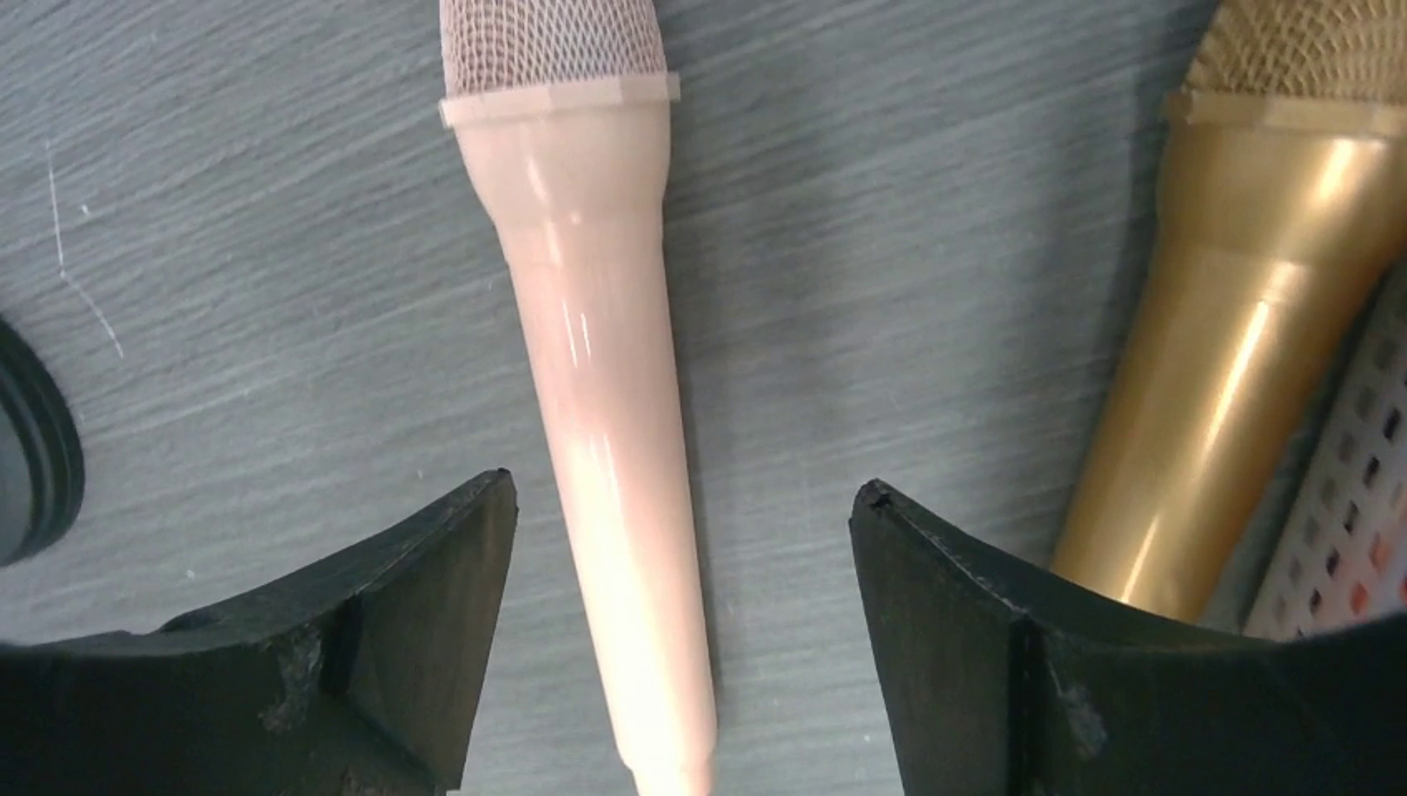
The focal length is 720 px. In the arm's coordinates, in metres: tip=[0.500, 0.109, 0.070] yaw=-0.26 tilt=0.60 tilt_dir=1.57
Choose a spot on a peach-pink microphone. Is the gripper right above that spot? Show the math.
Peach-pink microphone: pixel (564, 90)
Going straight down, the gripper lands at: (715, 420)
Error right in the image ≈ -0.020 m
Error up in the image ≈ 0.078 m
Image right, in the arm's axes = (cos(yaw), sin(yaw)) = (cos(-0.26), sin(-0.26)) = (0.966, -0.257)
Image up, in the arm's axes = (-sin(yaw), cos(yaw)) = (0.257, 0.966)
Move = error right × image right + error up × image up = -0.020 × (0.966, -0.257) + 0.078 × (0.257, 0.966) = (0.001, 0.080) m
New position = tip + move = (0.500, 0.109) + (0.001, 0.080) = (0.501, 0.189) m
Length of the move = √(0.001² + 0.080²) = 0.080 m
Lined up (within 0.02 m)? 0.080 ≥ 0.02, so no
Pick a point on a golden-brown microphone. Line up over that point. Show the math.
Golden-brown microphone: pixel (1281, 178)
Going straight down, the gripper lands at: (715, 420)
Error right in the image ≈ 0.105 m
Error up in the image ≈ 0.062 m
Image right, in the arm's axes = (cos(yaw), sin(yaw)) = (cos(-0.26), sin(-0.26)) = (0.966, -0.257)
Image up, in the arm's axes = (-sin(yaw), cos(yaw)) = (0.257, 0.966)
Move = error right × image right + error up × image up = 0.105 × (0.966, -0.257) + 0.062 × (0.257, 0.966) = (0.117, 0.033) m
New position = tip + move = (0.500, 0.109) + (0.117, 0.033) = (0.617, 0.142) m
Length of the move = √(0.117² + 0.033²) = 0.122 m
Lined up before the move (within 0.02 m)? 0.122 ≥ 0.02, so no
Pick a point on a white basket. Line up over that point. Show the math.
White basket: pixel (1336, 576)
Going straight down, the gripper lands at: (715, 420)
Error right in the image ≈ 0.132 m
Error up in the image ≈ -0.014 m
Image right, in the arm's axes = (cos(yaw), sin(yaw)) = (cos(-0.26), sin(-0.26)) = (0.966, -0.257)
Image up, in the arm's axes = (-sin(yaw), cos(yaw)) = (0.257, 0.966)
Move = error right × image right + error up × image up = 0.132 × (0.966, -0.257) + (-0.014) × (0.257, 0.966) = (0.124, -0.047) m
New position = tip + move = (0.500, 0.109) + (0.124, -0.047) = (0.624, 0.062) m
Length of the move = √(0.124² + (-0.047)²) = 0.133 m
Lined up before the move (within 0.02 m)? 0.133 ≥ 0.02, so no
